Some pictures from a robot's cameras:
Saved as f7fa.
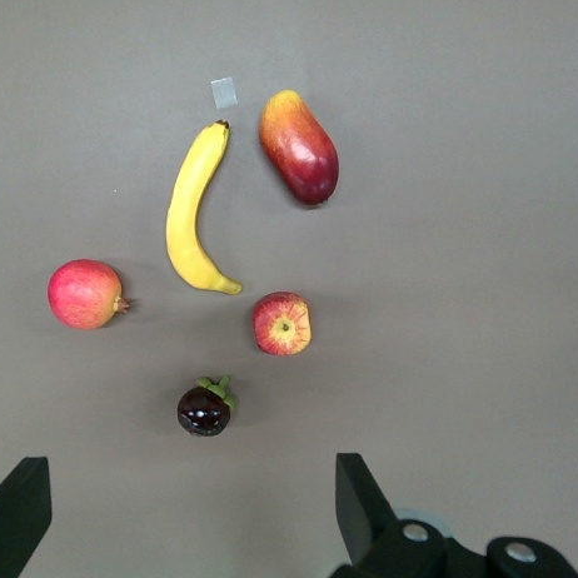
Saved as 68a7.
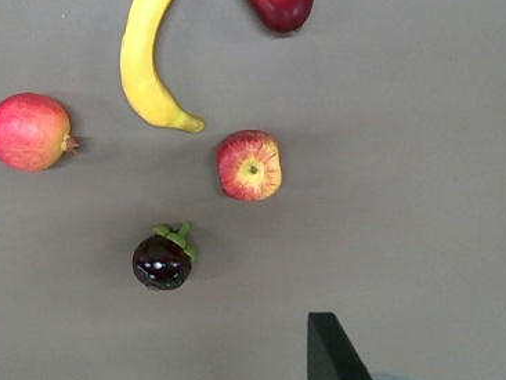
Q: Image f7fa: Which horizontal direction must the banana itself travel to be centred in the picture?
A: right
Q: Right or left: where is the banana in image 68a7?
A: left
